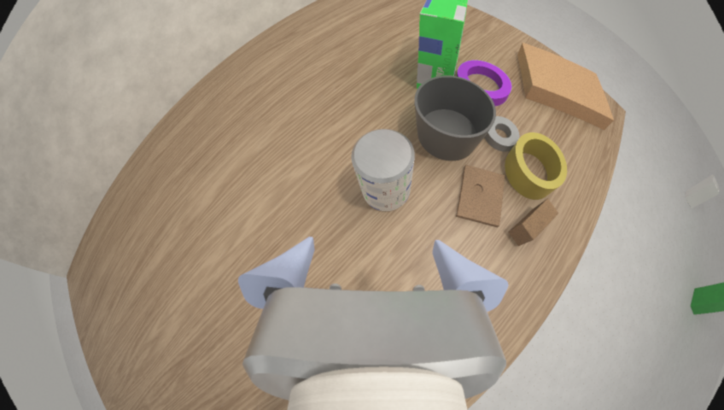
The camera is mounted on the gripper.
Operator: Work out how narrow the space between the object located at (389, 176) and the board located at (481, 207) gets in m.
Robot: 0.08
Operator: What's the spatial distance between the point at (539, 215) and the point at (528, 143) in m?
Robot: 0.13
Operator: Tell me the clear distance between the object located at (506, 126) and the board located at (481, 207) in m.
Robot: 0.05
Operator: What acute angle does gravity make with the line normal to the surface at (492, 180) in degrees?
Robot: 0
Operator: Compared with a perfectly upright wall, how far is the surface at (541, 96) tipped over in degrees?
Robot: 0
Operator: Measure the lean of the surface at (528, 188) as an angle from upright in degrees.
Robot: 0
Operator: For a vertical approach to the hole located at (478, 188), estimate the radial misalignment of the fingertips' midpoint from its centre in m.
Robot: 0.19
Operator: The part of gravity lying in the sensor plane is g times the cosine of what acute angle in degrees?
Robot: 69
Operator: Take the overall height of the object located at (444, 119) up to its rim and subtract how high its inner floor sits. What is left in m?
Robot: 0.07
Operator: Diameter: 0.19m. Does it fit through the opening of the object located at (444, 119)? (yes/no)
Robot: no
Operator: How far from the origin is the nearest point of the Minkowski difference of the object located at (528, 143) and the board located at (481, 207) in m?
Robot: 0.01
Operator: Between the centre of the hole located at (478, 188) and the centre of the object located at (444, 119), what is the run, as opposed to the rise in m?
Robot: 0.11
